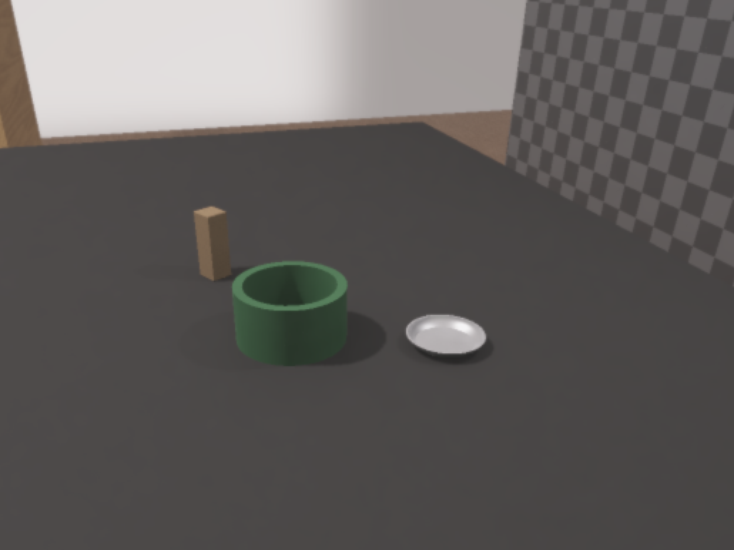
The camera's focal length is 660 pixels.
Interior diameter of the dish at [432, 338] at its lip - 61 millimeters
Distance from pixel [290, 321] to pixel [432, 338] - 125 millimeters
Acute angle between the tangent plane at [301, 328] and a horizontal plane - 90 deg
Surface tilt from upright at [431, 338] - 89 deg
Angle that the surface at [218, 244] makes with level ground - 90 deg
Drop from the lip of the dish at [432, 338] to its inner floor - 8 millimeters
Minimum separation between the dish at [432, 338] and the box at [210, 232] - 202 millimeters
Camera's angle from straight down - 66 deg
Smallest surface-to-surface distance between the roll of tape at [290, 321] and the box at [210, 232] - 88 millimeters
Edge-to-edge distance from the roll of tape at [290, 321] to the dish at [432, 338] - 48 millimeters
